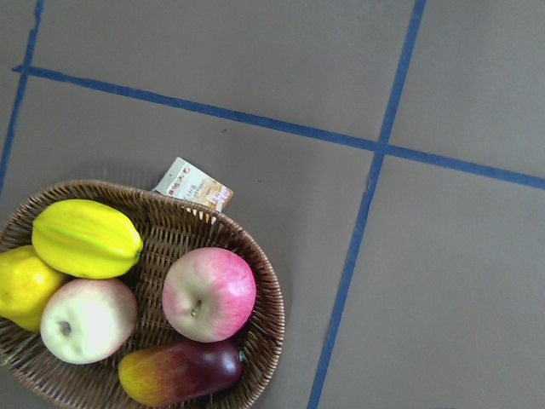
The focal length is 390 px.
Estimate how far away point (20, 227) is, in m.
0.404
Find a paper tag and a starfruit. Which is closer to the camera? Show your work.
Paper tag: at (184, 181), depth ≈ 40.6 cm
Starfruit: at (83, 238), depth ≈ 35.4 cm
Comparison: 35.4 < 40.6
Answer: starfruit
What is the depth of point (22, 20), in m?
0.440
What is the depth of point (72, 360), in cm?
35.3
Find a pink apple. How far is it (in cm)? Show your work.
Pixel: (209, 287)
Edges: (209, 247), (209, 341)
Size in the image = 341 − 247 = 94 px
Physical size ≈ 7.9 cm
Depth = focal length × physical size ÷ size in the image = 390 × 7.9 ÷ 94 = 32.8 cm
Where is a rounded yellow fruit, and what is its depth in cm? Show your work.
Pixel: (29, 281)
Edges: (5, 317), (39, 257)
Size in the image = √((39 − 5)² + (317 − 257)²) = 69 px
Physical size ≈ 6.3 cm
Depth = focal length × physical size ÷ size in the image = 390 × 6.3 ÷ 69 = 35.6 cm
